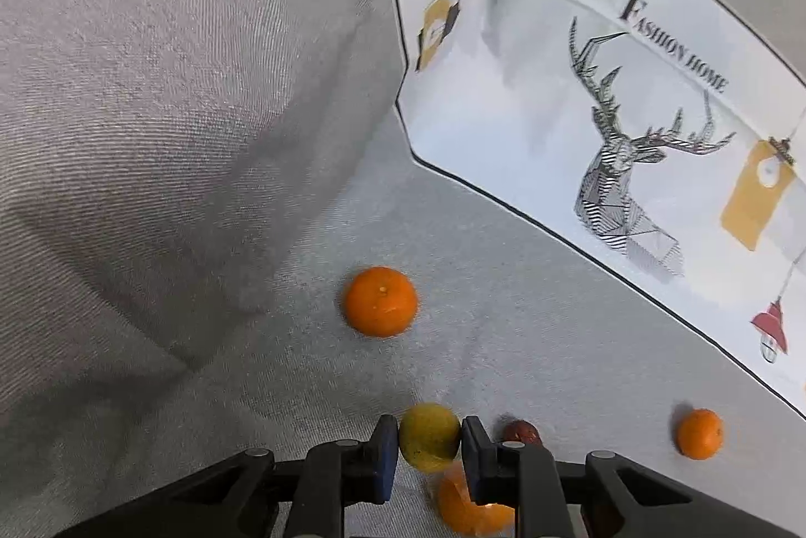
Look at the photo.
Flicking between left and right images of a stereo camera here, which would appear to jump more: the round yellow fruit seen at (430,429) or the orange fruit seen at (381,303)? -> the round yellow fruit
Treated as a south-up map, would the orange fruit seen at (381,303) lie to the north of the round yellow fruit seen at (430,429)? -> no
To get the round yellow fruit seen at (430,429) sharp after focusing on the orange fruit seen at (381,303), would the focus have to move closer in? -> yes
